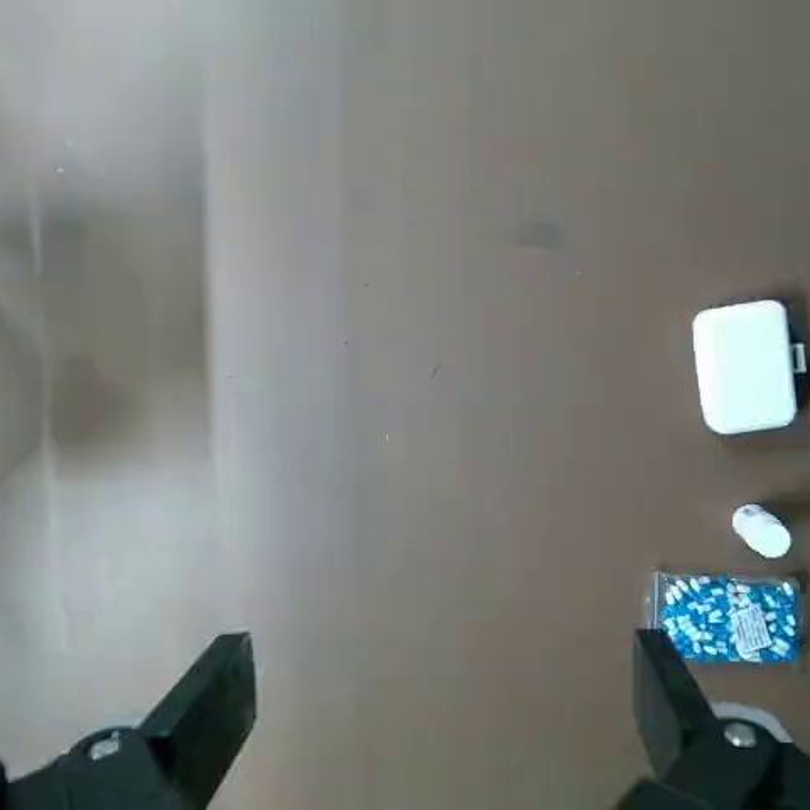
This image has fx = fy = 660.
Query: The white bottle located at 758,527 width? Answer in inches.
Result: 1.4in
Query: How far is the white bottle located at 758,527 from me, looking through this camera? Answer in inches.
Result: 21.9in
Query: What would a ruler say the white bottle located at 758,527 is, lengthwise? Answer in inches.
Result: 2.2in
